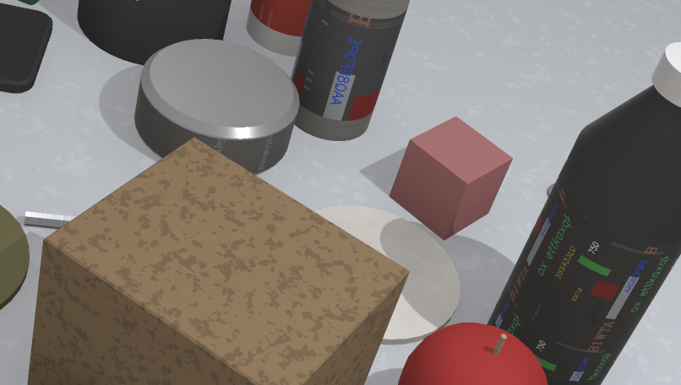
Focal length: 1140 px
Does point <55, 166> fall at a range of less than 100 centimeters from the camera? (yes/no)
Yes.
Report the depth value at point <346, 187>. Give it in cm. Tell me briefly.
The image puts point <346, 187> at a depth of 61.9 centimeters.
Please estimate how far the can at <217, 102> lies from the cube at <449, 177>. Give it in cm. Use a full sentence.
The estimated distance from the cube at <449, 177> to the can at <217, 102> is 12.6 centimeters.
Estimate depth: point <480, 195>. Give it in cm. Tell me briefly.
Point <480, 195> lies at roughly 60.4 centimeters from the camera.
